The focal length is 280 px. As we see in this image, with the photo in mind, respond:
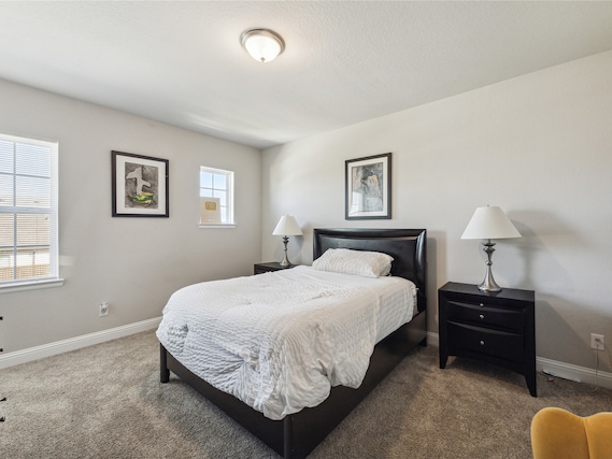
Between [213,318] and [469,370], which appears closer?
[213,318]

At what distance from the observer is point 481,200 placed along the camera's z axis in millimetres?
2577

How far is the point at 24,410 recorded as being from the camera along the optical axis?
1.92 m

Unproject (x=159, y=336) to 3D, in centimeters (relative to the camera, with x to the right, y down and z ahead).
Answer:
(-107, 79, 210)

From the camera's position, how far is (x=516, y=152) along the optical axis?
239cm

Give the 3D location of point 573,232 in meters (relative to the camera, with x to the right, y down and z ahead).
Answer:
(2.13, 0.02, 2.14)

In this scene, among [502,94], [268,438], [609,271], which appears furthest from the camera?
[502,94]

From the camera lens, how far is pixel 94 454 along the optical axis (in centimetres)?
155

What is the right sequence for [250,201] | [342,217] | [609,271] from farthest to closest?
[250,201], [342,217], [609,271]

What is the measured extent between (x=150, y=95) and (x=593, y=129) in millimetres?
3850

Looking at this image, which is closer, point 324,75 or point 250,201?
point 324,75

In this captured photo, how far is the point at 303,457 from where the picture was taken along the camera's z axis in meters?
1.42

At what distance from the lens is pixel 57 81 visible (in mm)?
2544

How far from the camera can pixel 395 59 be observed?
85.5 inches

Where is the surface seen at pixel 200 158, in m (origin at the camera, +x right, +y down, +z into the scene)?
(-1.44, -0.98, 3.89)

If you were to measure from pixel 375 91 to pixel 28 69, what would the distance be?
2962 mm

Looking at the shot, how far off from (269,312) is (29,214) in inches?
106

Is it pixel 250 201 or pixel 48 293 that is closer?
pixel 48 293

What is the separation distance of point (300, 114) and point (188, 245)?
2223mm

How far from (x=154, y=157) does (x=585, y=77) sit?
4.24m

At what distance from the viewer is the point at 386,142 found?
10.5ft

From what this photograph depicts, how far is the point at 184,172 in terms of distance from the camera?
3721 mm

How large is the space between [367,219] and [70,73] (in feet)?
10.3
